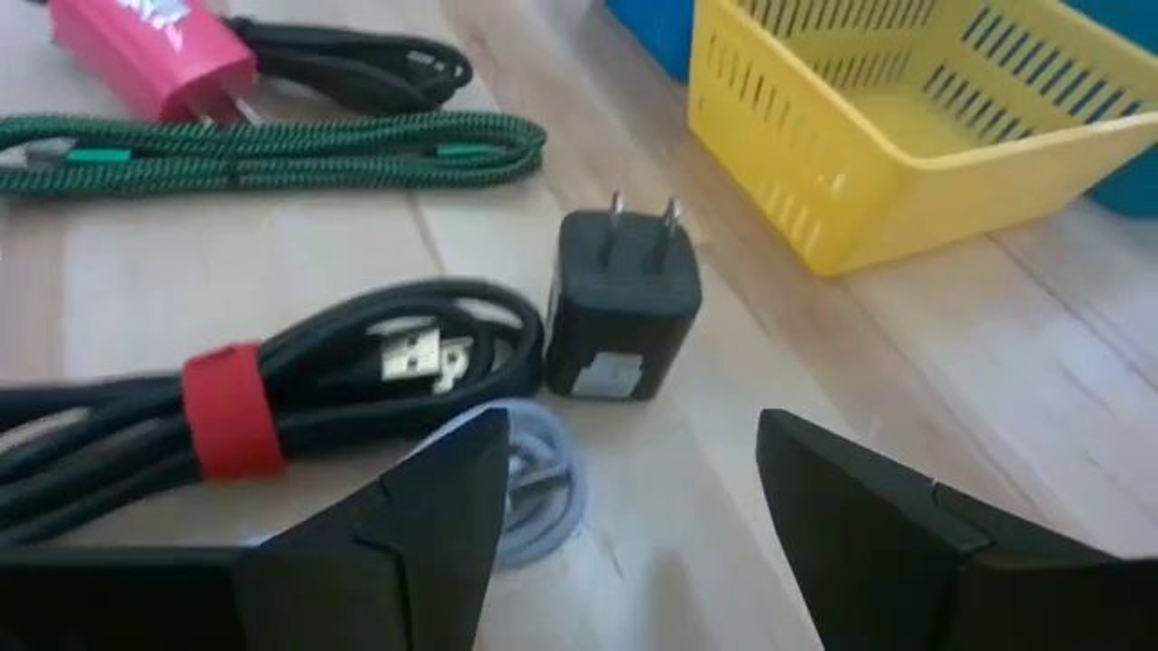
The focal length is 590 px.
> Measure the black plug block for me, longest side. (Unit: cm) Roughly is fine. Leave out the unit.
5
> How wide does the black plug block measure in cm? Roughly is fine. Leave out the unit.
3
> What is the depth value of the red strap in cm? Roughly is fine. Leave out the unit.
12
